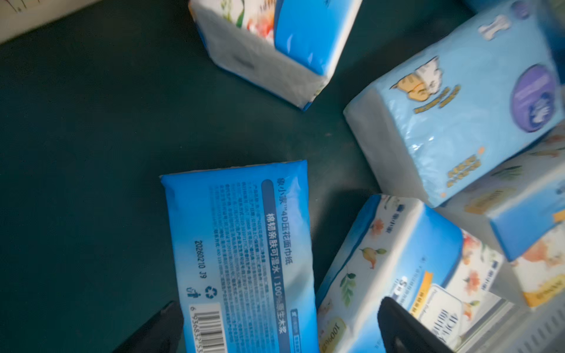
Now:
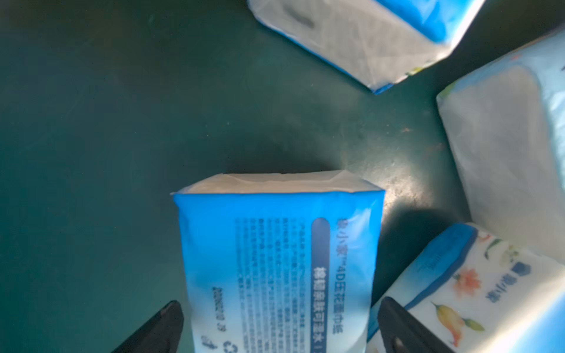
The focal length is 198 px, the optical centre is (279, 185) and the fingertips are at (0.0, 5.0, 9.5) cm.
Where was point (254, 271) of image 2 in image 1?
[225, 222]
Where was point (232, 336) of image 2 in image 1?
[211, 281]
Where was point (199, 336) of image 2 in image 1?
[185, 289]
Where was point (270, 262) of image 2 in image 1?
[236, 214]
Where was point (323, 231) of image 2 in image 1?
[269, 188]
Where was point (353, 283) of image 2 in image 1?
[294, 223]
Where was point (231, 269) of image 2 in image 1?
[208, 224]
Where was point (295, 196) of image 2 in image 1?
[252, 166]
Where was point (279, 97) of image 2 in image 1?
[236, 116]
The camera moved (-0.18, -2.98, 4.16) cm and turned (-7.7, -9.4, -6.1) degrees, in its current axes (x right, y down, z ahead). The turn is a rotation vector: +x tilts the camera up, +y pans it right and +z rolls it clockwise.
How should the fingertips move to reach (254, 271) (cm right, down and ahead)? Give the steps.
Match in image 1: (225, 222)
Lens distortion: small
Corrected for the turn = (225, 222) rotated by (7.7, 9.4, 6.1) degrees = (257, 190)
Disparity in y = 190 − 271 = -81 px
Pixels from centre = 190 − 185 = 5 px
Depth = (focal length × move down − pixels from centre × move ahead) ÷ disparity = (198 × (-2.98) − 5 × 4.16) ÷ (-81) = (-590.04 − 20.8) ÷ (-81) = -610.84 ÷ (-81) = 7.5 cm
Right of the camera ≈ -0.9 cm
Down from the camera ≈ 3.1 cm
From the fingertips = (right, down, depth) − fingertips = (-0.9, 3.1, 7.5) − (0.0, 5.0, 9.5) = (-0.9, -1.9, -2.0) cm
If I closed now, would that point be between the fingertips? no
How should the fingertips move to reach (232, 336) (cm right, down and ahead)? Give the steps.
Match in image 1: (211, 281)
Lens distortion: small
Corrected for the turn = (211, 281) rotated by (7.7, 9.4, 6.1) degrees = (241, 241)
Disparity in y = 241 − 336 = -95 px
Pixels from centre = 241 − 185 = 56 px
Depth = (focal length × move down − pixels from centre × move ahead) ÷ disparity = (198 × (-2.98) − 56 × 4.16) ÷ (-95) = (-590.04 − 232.96) ÷ (-95) = -823 ÷ (-95) = 8.7 cm
Right of the camera ≈ -2.1 cm
Down from the camera ≈ 6.2 cm
From the fingertips = (right, down, depth) − fingertips = (-2.1, 6.2, 8.7) − (0.0, 5.0, 9.5) = (-2.1, 1.2, -0.8) cm
If I closed now, would that point be between the fingertips? maybe
